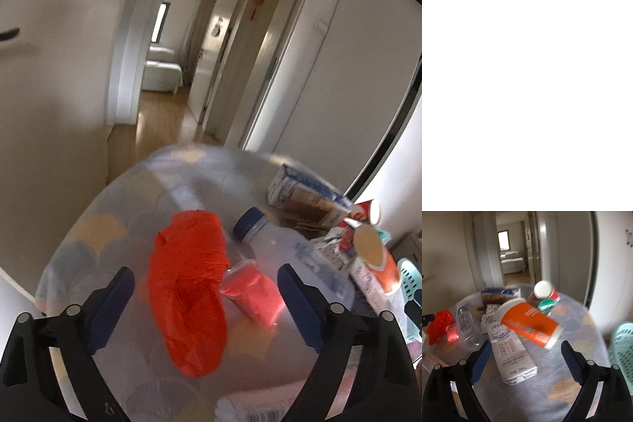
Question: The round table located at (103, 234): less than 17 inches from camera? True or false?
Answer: true

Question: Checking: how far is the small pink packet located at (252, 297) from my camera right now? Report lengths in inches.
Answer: 6.4 inches

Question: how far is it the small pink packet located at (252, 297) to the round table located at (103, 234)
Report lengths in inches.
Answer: 6.2 inches

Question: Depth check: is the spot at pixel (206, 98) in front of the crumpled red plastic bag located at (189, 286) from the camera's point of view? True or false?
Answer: false

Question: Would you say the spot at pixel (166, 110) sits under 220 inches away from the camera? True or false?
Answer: true

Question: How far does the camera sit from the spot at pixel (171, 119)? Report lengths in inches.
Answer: 89.0 inches

